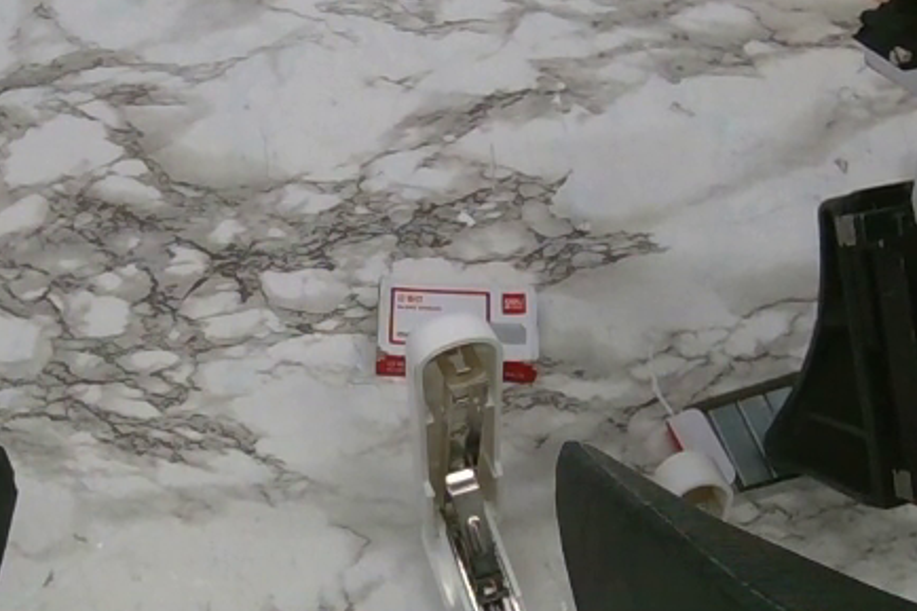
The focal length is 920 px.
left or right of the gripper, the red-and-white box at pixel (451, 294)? right
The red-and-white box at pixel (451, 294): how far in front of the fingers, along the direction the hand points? approx. 19.0 cm
